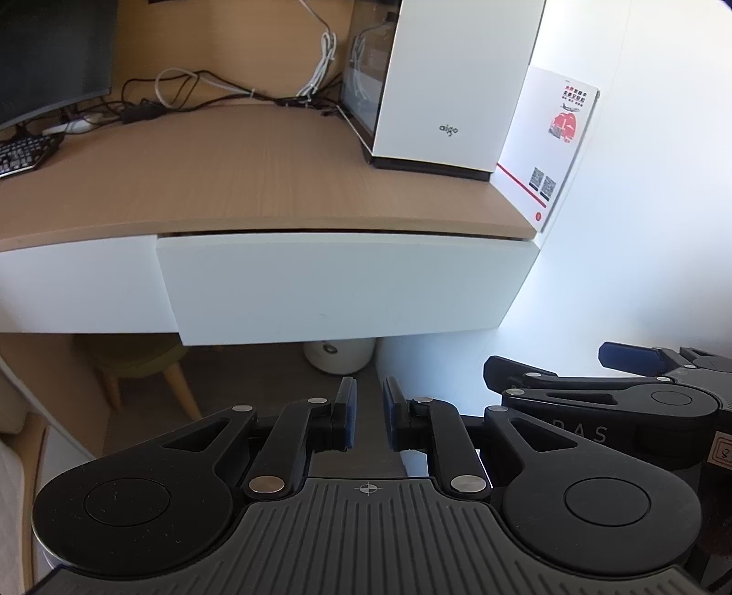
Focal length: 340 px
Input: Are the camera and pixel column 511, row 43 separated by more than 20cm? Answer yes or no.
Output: yes
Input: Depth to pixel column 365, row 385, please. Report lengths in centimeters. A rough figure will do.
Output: 117cm
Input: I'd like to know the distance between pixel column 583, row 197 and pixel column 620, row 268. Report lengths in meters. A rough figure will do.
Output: 0.10m
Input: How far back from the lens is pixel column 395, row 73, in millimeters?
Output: 376mm
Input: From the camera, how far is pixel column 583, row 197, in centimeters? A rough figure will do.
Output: 34cm
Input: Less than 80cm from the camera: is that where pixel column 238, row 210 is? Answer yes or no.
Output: yes
